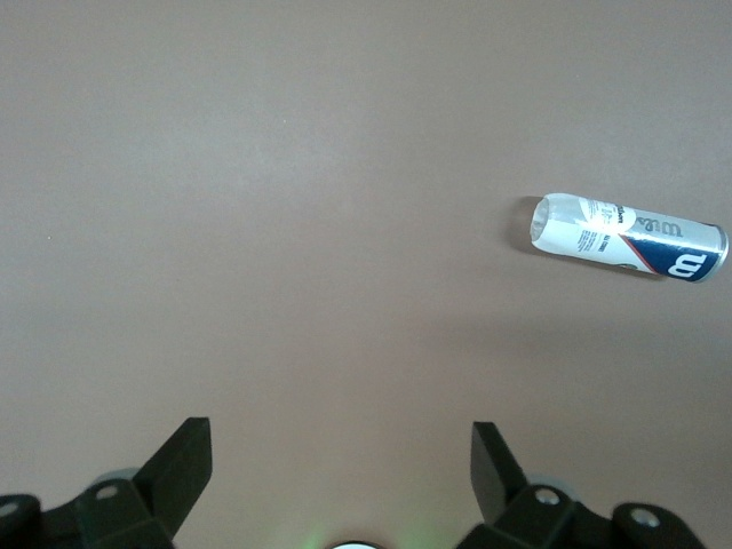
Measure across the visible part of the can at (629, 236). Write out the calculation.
True size ≈ 7.2 cm
Edges: (623, 266), (635, 208)
Size in pixels = √((635 − 623)² + (266 − 208)²) = 59 px
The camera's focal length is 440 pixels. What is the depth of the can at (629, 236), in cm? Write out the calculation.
Distance = focal length × true size / size in pixels = 440 × 7.2 / 59 = 53.7 cm
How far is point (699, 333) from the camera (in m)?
0.614
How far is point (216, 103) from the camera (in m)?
0.592
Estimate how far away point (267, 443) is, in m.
0.676
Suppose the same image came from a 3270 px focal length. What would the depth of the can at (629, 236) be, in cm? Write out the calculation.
Distance = focal length × true size / size in pixels = 3270 × 7.2 / 59 = 399.1 cm
